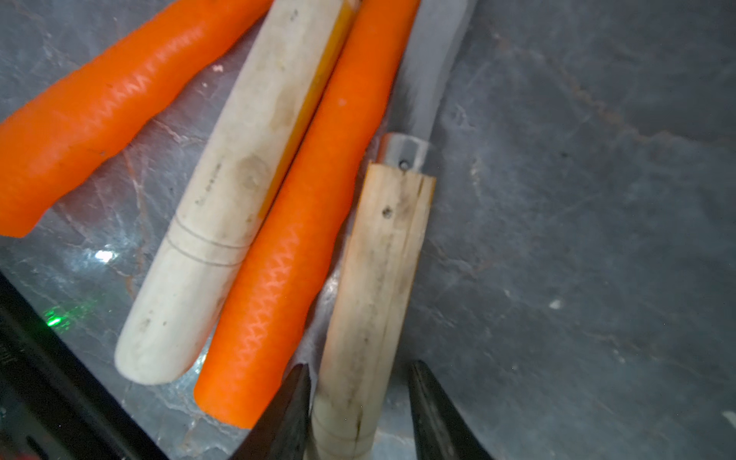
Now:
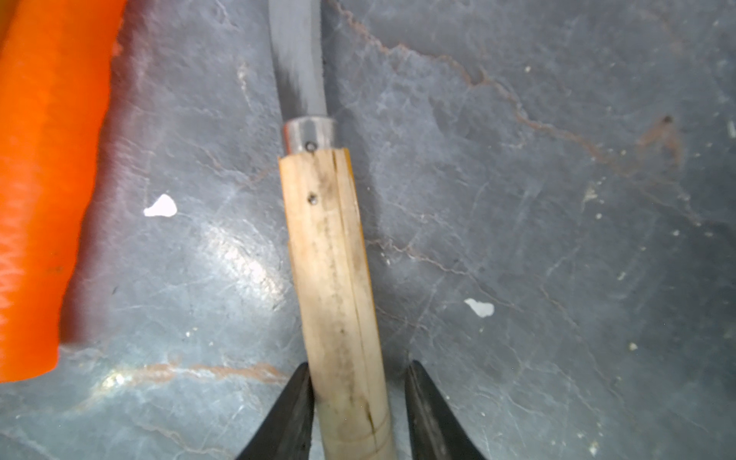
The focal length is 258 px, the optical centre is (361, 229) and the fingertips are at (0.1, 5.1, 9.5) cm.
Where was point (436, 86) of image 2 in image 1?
[707, 174]
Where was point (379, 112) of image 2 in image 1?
[627, 204]
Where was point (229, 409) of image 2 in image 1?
out of view
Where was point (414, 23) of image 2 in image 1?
[683, 107]
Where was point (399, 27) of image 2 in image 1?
[663, 112]
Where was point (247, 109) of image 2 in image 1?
[477, 203]
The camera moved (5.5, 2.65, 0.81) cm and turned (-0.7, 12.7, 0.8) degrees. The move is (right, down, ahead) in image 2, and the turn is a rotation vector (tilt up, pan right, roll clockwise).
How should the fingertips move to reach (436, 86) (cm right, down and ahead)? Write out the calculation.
Same point in image 1: (707, 174)
Lens distortion: small
Corrected for the turn = (707, 174) rotated by (0.7, -12.7, -0.8) degrees = (582, 179)
Parallax in x = 582 - 436 = 146 px
Pixels from centre = 582 - 361 = 221 px
Depth = (focal length * move right - pixels from centre * move ahead) / parallax = (258 * 5.5 - 221 * 0.81) / 146 = (1419 - 179.01) / 146 = 1239.99 / 146 = 8.5 cm
Right of the camera ~ 2.5 cm
Down from the camera ~ -4.4 cm
Offset = (right, down, depth) - fingertips = (2.5, -4.4, 8.5) - (0.1, 5.1, 9.5) = (2.4, -9.5, -1.0) cm
Between the fingers? no
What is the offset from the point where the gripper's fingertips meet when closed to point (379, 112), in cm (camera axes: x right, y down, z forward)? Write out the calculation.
Same point in image 1: (627, 204)
Lens distortion: small
Corrected for the turn = (627, 204) rotated by (0.7, -12.7, -0.8) degrees = (530, 203)
Parallax in x = 530 - 379 = 151 px
Pixels from centre = 530 - 361 = 169 px
Depth = (focal length * move right - pixels from centre * move ahead) / parallax = (258 * 5.5 - 169 * 0.81) / 151 = (1419 - 136.89) / 151 = 1282.11 / 151 = 8.5 cm
Right of the camera ~ 0.6 cm
Down from the camera ~ -3.6 cm
Offset = (right, down, depth) - fingertips = (0.6, -3.6, 8.5) - (0.1, 5.1, 9.5) = (0.5, -8.7, -1.0) cm
Between the fingers? no
